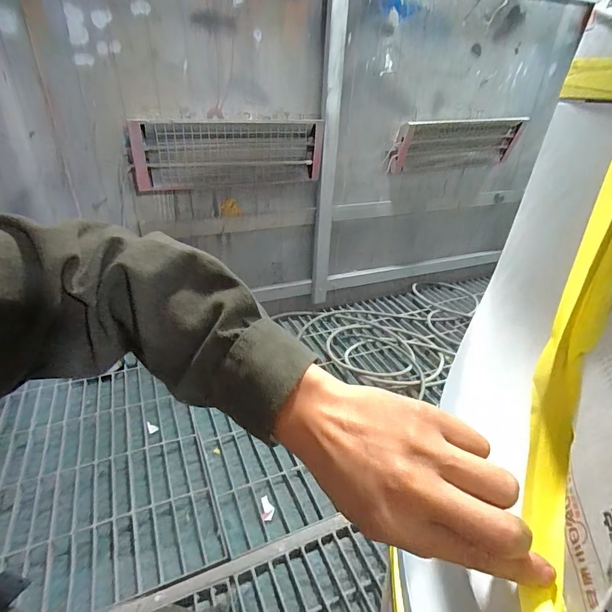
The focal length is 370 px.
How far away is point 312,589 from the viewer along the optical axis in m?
0.793

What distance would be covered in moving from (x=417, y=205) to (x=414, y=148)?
0.935 ft

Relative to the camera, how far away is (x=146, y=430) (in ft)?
3.774

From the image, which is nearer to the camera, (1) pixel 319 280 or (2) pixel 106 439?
(2) pixel 106 439

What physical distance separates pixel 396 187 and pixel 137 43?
1100 millimetres

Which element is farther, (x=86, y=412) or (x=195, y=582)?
(x=86, y=412)

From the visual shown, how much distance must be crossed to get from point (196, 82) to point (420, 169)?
3.273 ft

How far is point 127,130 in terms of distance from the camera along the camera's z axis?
3.664 feet

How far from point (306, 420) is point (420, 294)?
1.881 meters

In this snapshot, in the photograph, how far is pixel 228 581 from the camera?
2.584 ft

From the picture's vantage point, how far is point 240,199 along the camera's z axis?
4.428 ft

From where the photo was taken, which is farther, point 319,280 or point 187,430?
point 319,280

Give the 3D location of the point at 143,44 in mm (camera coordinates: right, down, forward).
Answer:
(-465, -750, 1074)

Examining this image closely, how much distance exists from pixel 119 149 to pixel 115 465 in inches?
36.77

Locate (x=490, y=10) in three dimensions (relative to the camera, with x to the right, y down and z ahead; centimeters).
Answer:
(71.8, -114.9, 145.7)

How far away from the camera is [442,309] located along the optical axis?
1755mm

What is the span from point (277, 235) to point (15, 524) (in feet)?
3.871

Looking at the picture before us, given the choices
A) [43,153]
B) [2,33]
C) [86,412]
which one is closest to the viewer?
[2,33]

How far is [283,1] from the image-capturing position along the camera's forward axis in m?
1.169

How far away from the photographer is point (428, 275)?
2.018m

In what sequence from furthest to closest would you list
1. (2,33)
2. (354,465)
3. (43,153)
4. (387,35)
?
(387,35)
(43,153)
(2,33)
(354,465)

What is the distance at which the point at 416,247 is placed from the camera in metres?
1.924

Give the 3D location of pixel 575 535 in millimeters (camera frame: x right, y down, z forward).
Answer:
(132, 112, 183)
